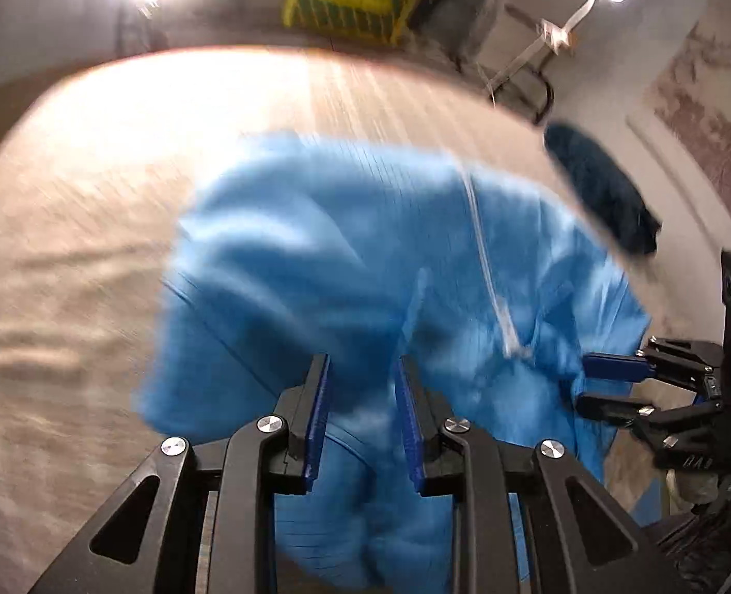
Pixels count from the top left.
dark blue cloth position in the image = (603,189)
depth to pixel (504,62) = 1.190m
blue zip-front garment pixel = (319,268)
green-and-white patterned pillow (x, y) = Green-and-white patterned pillow not visible
